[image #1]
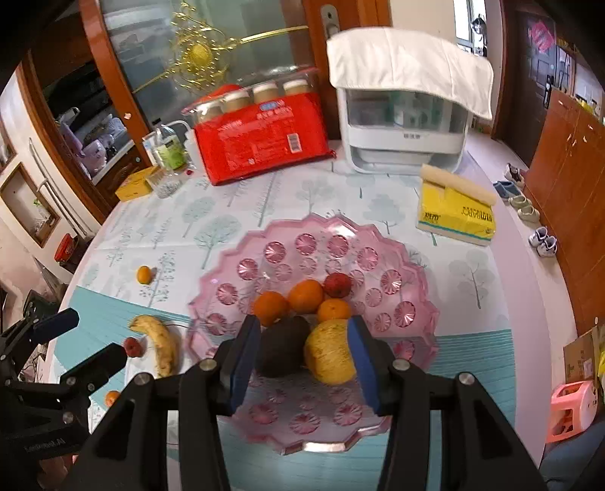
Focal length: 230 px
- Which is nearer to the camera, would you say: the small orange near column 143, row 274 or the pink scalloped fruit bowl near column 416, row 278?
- the pink scalloped fruit bowl
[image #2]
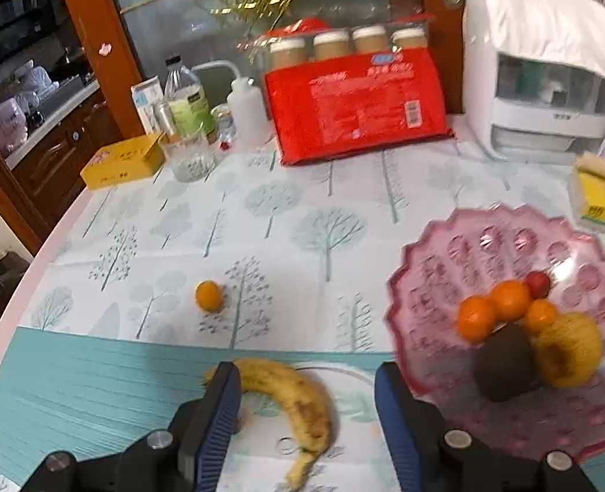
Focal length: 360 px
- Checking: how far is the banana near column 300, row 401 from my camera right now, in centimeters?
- 28.2 cm
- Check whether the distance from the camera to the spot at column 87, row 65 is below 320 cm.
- yes
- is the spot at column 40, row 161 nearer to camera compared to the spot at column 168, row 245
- no
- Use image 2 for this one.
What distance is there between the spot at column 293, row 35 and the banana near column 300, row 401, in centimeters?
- 50.2 cm
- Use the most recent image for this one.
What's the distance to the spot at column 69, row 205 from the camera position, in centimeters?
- 139.1 cm
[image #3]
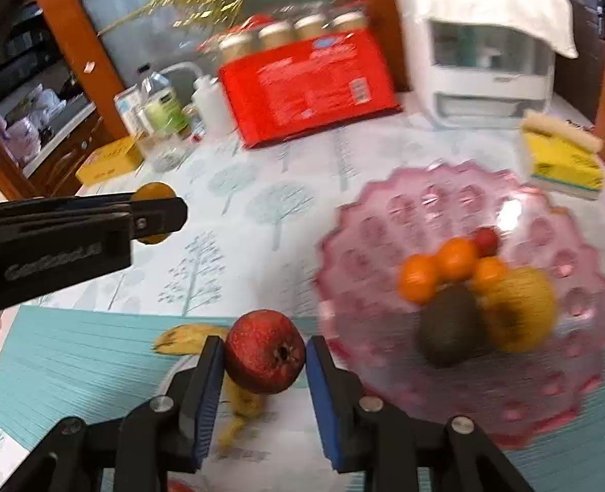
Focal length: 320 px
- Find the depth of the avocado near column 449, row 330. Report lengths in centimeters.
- 21.0 cm
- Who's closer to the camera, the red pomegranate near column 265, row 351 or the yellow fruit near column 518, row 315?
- the red pomegranate
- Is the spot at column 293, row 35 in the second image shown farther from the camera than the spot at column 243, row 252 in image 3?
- yes
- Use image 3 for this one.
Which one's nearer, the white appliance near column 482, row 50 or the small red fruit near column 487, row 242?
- the small red fruit
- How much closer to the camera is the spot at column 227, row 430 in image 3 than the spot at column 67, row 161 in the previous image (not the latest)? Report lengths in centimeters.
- 116.0 cm
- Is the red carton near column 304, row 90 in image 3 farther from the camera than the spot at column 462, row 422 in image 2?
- yes
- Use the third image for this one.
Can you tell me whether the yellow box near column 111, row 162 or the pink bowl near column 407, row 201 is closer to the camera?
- the pink bowl
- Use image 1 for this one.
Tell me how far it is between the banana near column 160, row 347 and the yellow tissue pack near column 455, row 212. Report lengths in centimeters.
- 47.9 cm
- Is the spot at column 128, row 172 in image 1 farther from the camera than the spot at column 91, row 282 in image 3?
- yes
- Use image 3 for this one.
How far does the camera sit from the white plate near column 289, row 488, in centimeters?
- 19.4 cm
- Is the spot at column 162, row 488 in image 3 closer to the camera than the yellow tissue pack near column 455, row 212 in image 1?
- yes
